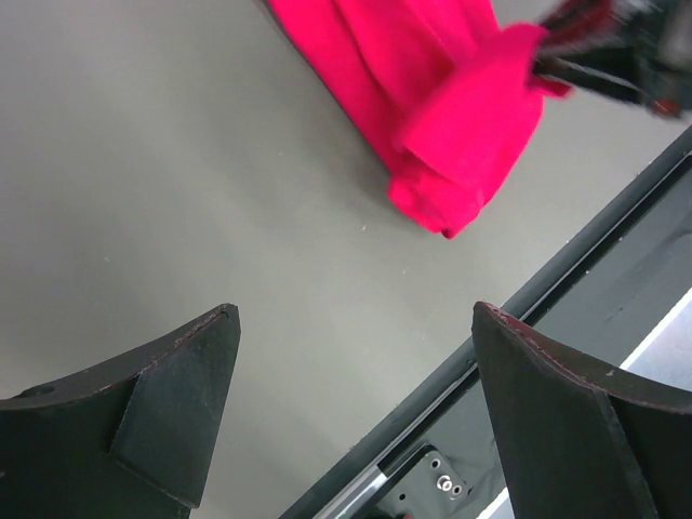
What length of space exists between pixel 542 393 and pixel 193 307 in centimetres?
25.3

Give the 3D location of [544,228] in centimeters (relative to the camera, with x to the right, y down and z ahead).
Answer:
(18.1, -3.0, 39.4)

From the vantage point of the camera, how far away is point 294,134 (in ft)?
0.992

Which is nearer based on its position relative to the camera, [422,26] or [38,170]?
[38,170]

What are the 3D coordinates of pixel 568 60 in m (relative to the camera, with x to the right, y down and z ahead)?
(0.116, -0.107, 0.224)

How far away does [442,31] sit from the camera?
0.305 m

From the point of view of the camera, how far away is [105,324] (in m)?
0.276

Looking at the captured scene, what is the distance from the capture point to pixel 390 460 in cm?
37.1

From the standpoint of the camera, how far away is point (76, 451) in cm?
6.4

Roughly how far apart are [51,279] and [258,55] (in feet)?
0.650

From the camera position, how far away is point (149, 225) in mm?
278

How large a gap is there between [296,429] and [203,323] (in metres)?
0.244

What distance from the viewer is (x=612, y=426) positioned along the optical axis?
67 millimetres

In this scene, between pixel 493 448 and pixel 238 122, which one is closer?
pixel 238 122

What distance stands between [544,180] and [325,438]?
11.76 inches

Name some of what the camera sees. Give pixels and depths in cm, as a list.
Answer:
- black rail [576, 260]: 41.8 cm

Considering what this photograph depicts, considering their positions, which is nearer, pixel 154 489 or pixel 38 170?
pixel 154 489

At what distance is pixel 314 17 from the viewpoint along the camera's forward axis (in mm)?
284
